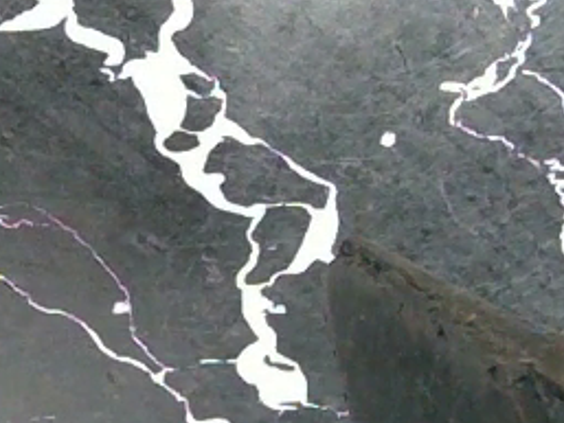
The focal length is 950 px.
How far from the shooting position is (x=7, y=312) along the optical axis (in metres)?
0.185

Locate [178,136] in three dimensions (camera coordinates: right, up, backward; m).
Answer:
(-0.019, 0.014, -0.176)

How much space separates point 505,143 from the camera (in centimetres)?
19.5

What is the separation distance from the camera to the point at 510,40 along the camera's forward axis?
0.603 ft

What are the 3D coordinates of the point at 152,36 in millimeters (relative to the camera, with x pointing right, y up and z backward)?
(-23, 31, -165)

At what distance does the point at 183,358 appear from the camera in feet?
0.661

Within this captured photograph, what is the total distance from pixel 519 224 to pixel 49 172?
95 mm

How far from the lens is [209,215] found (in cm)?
18.6

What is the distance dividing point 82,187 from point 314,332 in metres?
0.061

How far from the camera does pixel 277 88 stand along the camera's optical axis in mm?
176

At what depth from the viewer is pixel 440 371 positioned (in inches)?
4.53

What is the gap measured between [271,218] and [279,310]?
22 millimetres

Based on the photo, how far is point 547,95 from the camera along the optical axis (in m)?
0.192

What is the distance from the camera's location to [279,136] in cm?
18.1

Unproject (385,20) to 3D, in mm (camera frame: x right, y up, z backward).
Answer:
(17, 34, -175)
